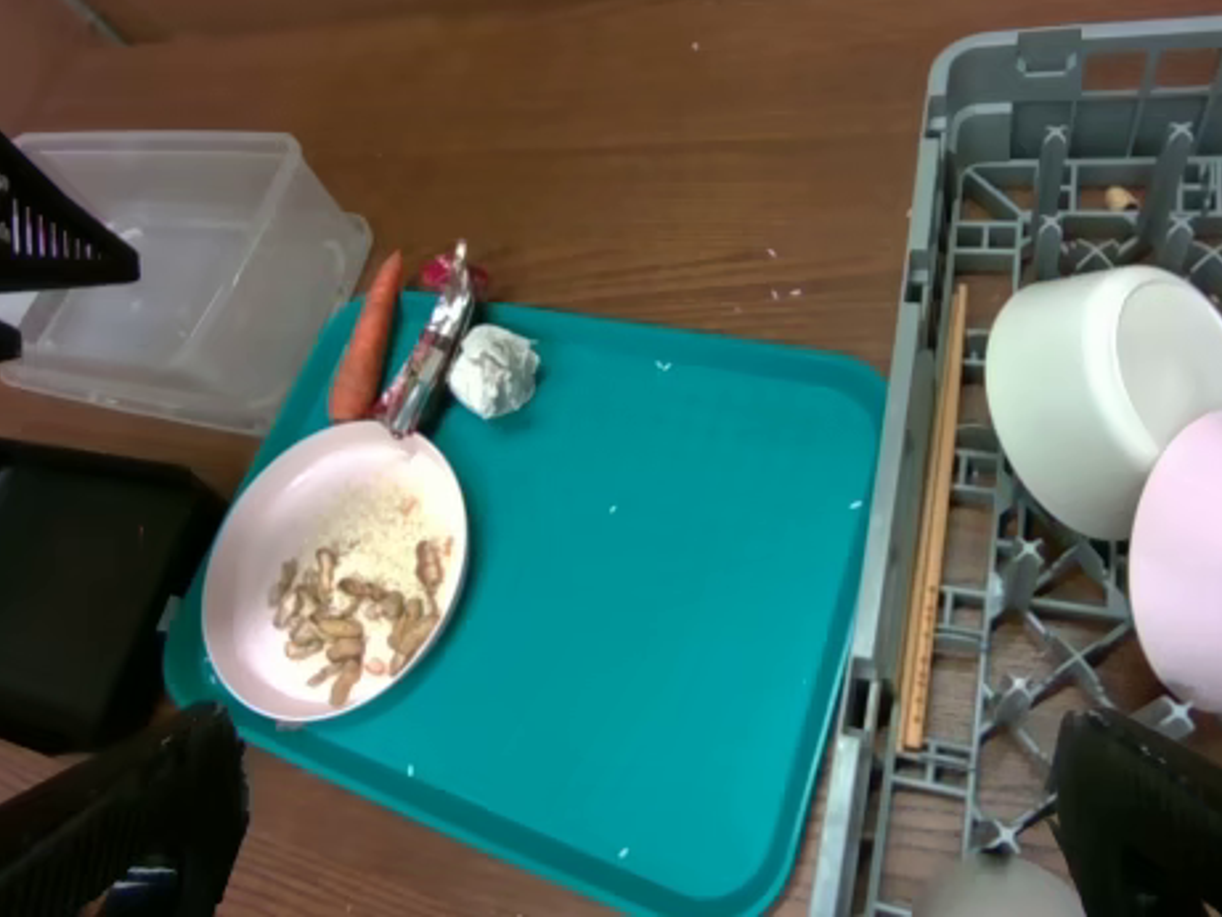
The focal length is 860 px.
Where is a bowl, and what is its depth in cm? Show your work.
Pixel: (348, 462)
Edges: (287, 719), (384, 427)
Apparent size = √((384 - 287)² + (719 - 427)²) = 308 px
True size ≈ 18.3 cm
Depth = focal length · true size / apparent size = 860 · 18.3 / 308 = 51.1 cm
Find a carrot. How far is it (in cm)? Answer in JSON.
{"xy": [353, 390], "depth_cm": 56.7}
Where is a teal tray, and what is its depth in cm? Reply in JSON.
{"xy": [600, 732], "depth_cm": 44.6}
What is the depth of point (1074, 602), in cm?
40.2
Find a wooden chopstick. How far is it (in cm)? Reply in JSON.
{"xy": [942, 443], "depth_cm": 43.5}
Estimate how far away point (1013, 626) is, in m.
0.407
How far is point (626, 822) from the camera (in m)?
0.423
